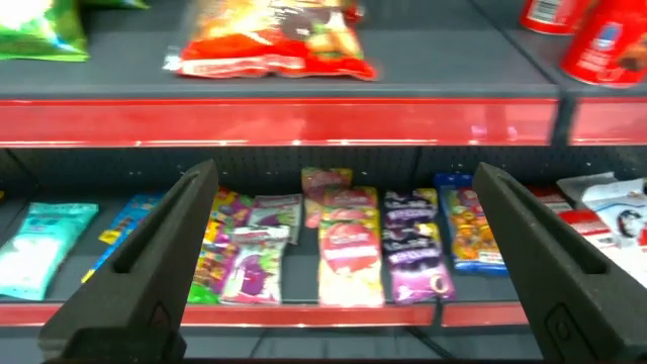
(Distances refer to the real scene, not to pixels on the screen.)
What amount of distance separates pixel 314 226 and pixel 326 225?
48mm

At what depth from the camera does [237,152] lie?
707mm

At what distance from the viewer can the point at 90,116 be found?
0.278 metres

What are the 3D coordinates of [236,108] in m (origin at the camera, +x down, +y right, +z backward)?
(-0.067, -0.072, -0.273)

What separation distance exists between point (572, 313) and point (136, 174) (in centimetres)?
82.0

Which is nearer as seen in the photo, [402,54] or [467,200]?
[402,54]

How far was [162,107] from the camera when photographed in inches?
10.76

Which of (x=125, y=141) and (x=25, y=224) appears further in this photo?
(x=25, y=224)

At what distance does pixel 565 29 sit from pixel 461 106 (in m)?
0.202

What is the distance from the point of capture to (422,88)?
0.899ft

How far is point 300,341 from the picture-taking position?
2.940 ft

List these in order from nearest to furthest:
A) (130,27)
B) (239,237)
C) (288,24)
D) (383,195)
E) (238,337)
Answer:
(288,24) → (130,27) → (239,237) → (383,195) → (238,337)

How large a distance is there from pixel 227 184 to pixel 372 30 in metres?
0.500

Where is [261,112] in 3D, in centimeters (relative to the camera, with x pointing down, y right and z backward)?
(-6.4, -5.1, -27.4)

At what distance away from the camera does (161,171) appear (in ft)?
2.416

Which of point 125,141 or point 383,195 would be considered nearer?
point 125,141

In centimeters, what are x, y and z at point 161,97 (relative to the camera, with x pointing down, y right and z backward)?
(-7.6, -13.4, -27.3)

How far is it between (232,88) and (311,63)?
0.236 feet

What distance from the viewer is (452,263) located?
0.614 metres

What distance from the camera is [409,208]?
0.695 meters

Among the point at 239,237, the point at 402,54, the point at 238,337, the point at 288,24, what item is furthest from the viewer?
the point at 238,337

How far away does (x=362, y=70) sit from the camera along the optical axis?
0.285 meters

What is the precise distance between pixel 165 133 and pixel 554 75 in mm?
349
